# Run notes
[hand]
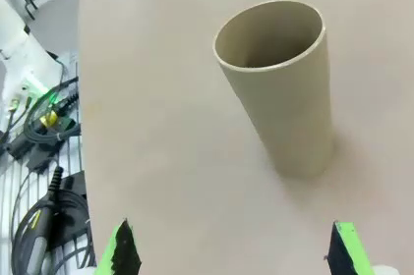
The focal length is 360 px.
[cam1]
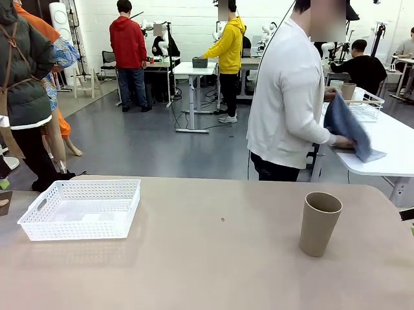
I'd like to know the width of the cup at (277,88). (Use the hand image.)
0.072 meters.
